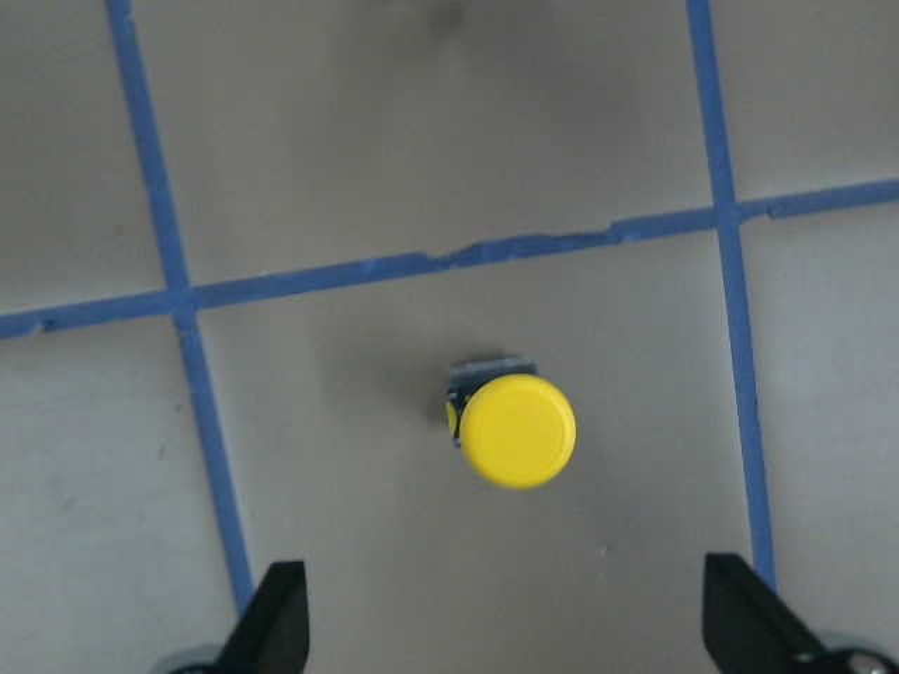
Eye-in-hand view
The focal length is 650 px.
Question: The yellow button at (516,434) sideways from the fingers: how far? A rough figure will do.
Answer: right: 1 centimetre

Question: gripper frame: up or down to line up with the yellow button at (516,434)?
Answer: up

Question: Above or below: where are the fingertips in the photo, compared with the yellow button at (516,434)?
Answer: below

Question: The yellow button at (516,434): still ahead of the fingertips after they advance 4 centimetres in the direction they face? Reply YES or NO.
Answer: YES

